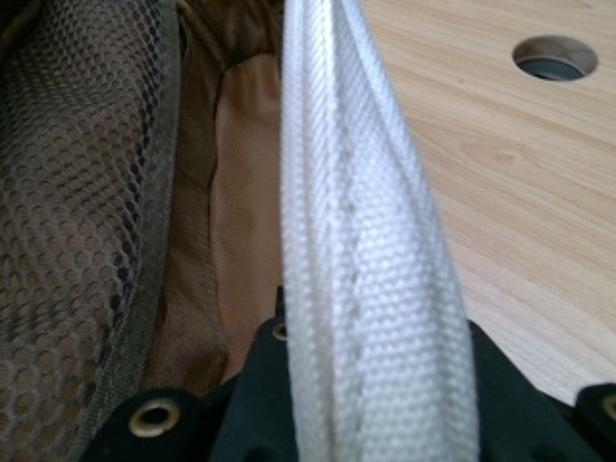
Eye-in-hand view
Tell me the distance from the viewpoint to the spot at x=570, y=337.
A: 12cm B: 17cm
B
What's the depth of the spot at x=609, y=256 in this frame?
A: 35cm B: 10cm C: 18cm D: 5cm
C
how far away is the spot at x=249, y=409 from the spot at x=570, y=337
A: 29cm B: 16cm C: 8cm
B
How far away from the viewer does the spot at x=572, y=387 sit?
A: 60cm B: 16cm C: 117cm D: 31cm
B
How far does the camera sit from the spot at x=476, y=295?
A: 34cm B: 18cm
B
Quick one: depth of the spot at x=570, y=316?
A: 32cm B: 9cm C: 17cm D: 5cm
C
